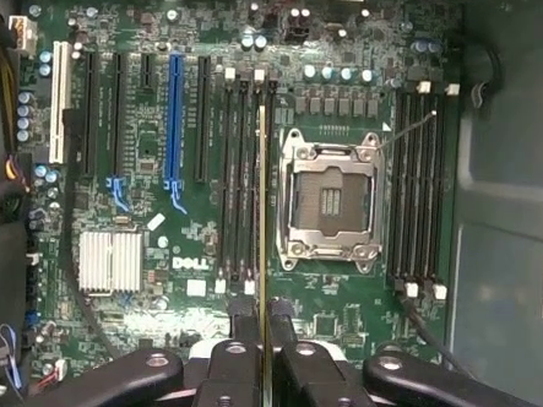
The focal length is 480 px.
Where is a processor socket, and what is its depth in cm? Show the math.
Position in the image: (331, 185)
Endpoints: (327, 258), (332, 143)
Size in pixels = sqrt((332 - 327)^2 + (258 - 143)^2) = 115 px
Real size ≈ 8.4 cm
Depth = focal length * real size / size in pixels = 480 * 8.4 / 115 = 35.1 cm
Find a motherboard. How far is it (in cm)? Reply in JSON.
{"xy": [191, 97], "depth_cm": 35.5}
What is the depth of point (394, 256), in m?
0.355
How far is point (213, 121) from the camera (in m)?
0.355
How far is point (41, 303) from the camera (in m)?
0.359
